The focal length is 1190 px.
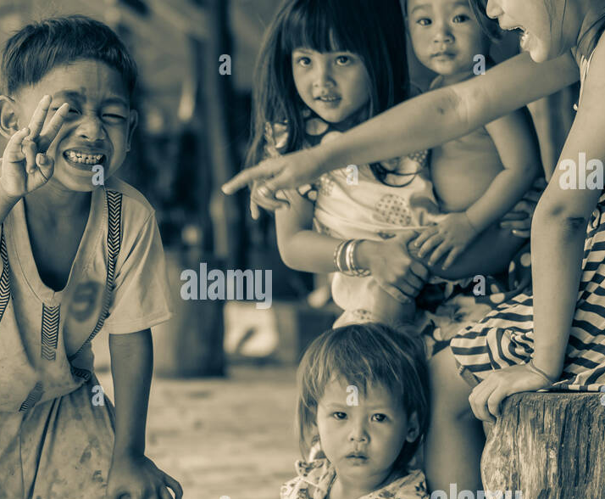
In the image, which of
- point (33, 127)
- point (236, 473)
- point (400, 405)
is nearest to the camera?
point (33, 127)

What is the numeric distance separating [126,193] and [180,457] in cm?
325

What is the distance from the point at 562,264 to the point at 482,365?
0.30 m

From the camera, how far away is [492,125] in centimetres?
261

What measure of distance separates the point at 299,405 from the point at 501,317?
0.48 metres

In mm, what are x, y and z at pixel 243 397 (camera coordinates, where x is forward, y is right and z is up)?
(7191, -358, -901)

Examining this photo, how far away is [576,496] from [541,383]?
8.3 inches

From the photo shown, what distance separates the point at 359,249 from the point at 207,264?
524cm

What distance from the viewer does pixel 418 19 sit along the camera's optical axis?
2681mm

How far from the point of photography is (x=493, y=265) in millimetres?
2657

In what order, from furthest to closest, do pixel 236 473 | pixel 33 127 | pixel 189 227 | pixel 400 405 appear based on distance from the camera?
pixel 189 227
pixel 236 473
pixel 400 405
pixel 33 127

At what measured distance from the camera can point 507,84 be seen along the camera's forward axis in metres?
2.43

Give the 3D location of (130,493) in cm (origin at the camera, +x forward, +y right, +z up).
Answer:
(231, -34, -48)

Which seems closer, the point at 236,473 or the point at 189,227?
the point at 236,473

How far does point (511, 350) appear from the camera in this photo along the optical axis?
7.44 feet

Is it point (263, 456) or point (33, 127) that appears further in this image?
point (263, 456)

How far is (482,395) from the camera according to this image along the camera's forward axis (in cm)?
223

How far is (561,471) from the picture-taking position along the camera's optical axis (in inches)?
83.6

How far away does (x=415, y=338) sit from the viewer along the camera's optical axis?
8.47 ft

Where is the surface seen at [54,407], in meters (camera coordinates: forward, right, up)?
(2.41, -0.51, -0.33)

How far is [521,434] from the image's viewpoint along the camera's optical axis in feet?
7.03

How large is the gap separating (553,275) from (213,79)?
6.21m

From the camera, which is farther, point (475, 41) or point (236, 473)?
point (236, 473)
